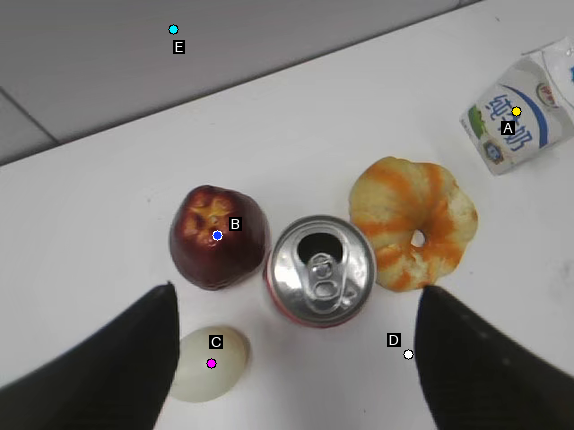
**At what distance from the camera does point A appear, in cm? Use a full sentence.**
From the viewpoint of this photo, point A is 33.8 centimetres away.

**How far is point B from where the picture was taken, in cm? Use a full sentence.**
Seen from the camera, point B lies at a depth of 28.6 centimetres.

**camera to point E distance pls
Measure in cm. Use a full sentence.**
From the viewpoint of this photo, point E is 30.1 centimetres away.

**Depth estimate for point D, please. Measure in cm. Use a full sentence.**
From the lens, point D is about 34.7 centimetres away.

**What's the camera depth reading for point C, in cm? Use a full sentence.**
Point C appears at a camera distance of 29.2 centimetres.

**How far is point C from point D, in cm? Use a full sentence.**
Between point C and point D, the distance is 15.5 centimetres.

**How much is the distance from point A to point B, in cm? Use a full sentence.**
The direct distance between point A and point B works out to 24.3 centimetres.

